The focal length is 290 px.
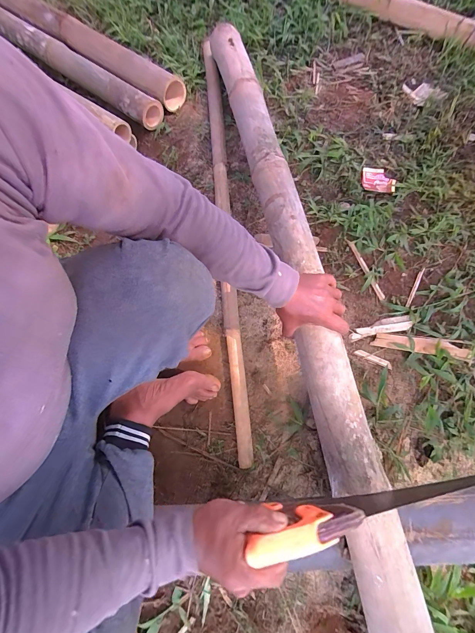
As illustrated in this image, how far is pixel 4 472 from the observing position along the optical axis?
275 millimetres

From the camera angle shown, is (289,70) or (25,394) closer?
(25,394)

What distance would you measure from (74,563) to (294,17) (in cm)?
143.1

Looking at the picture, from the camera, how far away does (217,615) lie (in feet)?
1.755

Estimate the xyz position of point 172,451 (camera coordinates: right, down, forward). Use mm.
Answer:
(-139, 288, 616)

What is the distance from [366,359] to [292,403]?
201 mm

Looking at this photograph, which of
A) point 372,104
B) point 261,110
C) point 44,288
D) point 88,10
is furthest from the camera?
point 88,10

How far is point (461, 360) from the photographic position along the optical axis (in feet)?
2.095

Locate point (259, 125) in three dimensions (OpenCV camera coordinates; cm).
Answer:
(5.3, -45.6, 69.0)

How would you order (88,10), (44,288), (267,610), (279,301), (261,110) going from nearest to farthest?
(44,288), (279,301), (267,610), (261,110), (88,10)

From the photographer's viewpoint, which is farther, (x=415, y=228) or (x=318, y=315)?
(x=415, y=228)

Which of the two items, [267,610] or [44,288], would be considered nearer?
[44,288]

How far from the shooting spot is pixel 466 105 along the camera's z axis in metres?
0.854

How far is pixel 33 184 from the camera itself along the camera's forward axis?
0.212 meters

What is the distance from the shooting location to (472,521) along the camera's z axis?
1.439 ft

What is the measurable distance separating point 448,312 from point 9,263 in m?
0.812

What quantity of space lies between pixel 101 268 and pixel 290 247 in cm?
36.7

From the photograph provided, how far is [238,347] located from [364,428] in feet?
0.994

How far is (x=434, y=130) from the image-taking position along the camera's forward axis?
2.645 ft

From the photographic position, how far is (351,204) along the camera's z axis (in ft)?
2.469

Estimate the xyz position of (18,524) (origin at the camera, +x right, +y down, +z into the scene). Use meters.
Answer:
(-0.265, 0.252, 0.350)

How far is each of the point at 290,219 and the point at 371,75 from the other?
0.715 meters

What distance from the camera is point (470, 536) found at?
1.403 ft
